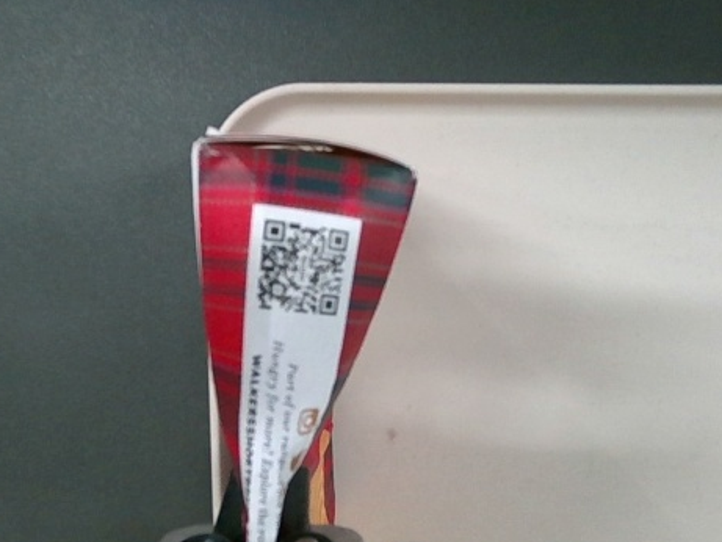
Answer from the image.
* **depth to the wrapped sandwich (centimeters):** not found
* **red cookie box pixel:** (x=298, y=282)
